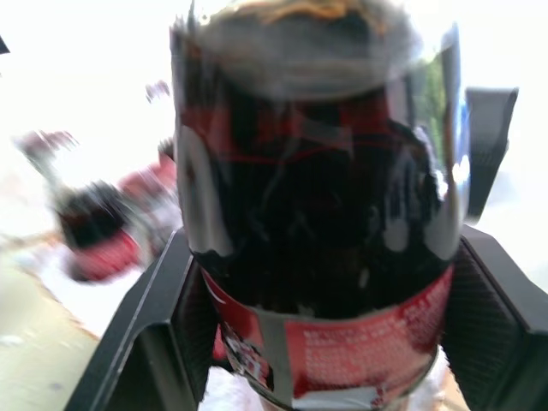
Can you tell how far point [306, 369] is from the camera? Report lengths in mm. 58 mm from the camera.
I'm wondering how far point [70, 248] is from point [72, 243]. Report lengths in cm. I'd say 0.5 cm.
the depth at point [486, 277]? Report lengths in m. Somewhere near 0.063 m.
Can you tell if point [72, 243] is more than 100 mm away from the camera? Yes.
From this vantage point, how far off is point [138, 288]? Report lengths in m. Estimated at 0.062 m.
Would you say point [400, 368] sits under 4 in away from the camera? Yes.
